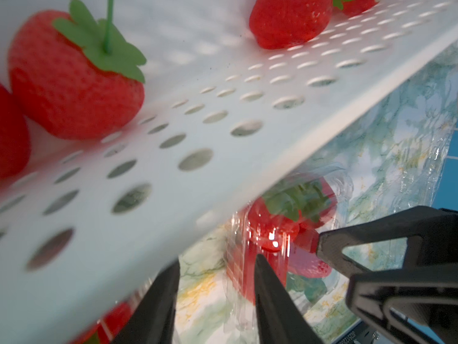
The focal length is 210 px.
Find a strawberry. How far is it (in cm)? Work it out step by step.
Pixel: (291, 11)
Opposite edges: (251, 13), (331, 13)
Span in the image = 331 − 251 = 80 px
True span ≈ 3.9 cm
Depth = focal length × true span ÷ span in the image = 210 × 3.9 ÷ 80 = 10.2 cm
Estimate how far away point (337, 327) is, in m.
0.31
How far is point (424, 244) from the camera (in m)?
0.12
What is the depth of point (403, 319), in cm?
9.1
